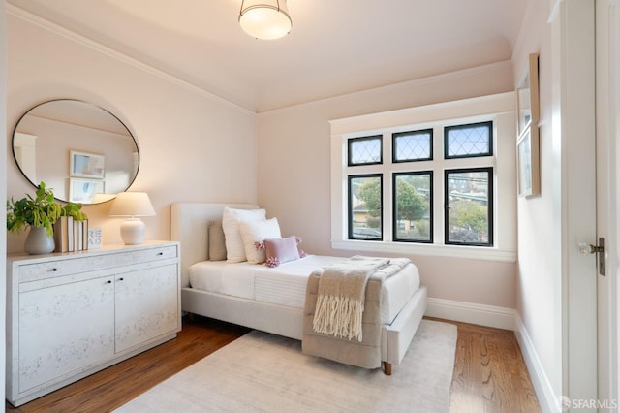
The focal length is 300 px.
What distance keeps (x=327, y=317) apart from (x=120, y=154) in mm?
2305

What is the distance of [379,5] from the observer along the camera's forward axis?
2.55 metres

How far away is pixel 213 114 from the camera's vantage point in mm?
3660

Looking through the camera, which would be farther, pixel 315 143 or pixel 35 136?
pixel 315 143

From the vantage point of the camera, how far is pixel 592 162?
133cm

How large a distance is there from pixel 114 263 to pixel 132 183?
0.84m

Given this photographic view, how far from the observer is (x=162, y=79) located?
3.08m

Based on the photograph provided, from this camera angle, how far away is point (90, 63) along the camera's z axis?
250cm

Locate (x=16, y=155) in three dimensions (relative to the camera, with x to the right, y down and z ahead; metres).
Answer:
(-2.09, -0.36, 2.12)

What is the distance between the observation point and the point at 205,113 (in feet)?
11.7

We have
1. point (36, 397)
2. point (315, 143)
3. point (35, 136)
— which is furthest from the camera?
point (315, 143)

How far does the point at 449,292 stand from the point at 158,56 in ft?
12.7

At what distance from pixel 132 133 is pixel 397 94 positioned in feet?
9.21

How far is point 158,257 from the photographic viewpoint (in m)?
2.58

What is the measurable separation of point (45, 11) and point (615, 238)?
12.3ft

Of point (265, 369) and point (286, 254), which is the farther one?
point (286, 254)

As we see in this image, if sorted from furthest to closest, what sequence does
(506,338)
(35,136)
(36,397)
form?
(506,338), (35,136), (36,397)

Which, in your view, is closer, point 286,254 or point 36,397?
point 36,397

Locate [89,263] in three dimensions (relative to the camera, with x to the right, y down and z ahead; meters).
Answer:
(-1.58, 0.41, 2.13)

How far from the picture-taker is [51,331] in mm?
1918

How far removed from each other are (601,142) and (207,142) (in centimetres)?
342

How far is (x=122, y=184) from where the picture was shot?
2.70 metres

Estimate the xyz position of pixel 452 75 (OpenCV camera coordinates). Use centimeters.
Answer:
(150, -138, 313)
